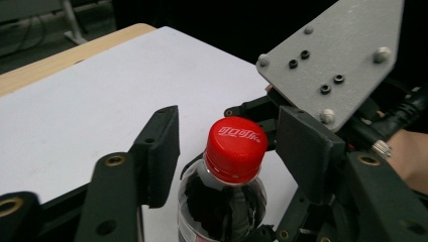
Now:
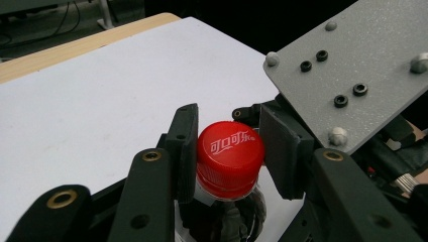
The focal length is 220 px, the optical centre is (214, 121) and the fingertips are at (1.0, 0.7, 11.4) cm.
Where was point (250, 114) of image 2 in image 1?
[241, 112]
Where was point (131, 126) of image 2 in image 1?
[119, 140]
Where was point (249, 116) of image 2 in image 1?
[241, 113]
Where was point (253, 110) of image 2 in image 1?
[244, 108]
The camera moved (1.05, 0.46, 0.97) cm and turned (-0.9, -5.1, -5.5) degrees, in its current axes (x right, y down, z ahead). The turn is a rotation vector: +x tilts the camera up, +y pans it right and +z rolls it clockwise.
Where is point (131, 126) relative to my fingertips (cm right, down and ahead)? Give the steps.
In image 1: (119, 140)
Lens distortion: small
With the camera's turn undone = (119, 140) rotated by (0.9, 5.1, 5.5) degrees = (140, 128)
Parallax in x = 140 - 131 = 9 px, too small to triangulate
Depth ≈ 34.4 cm
Right of the camera = (x - centre x) · depth / focal length = (131 - 214) · 34.4 / 220 = -13.0 cm
Down from the camera = (y - centre y) · depth / focal length = (126 - 121) · 34.4 / 220 = 0.8 cm
Offset = (right, down, depth) - fingertips = (-13.0, 0.8, 34.4) - (1.0, 0.7, 11.4) = (-14.0, 0.1, 23.0) cm
Would the fingertips close on that exact spot? no
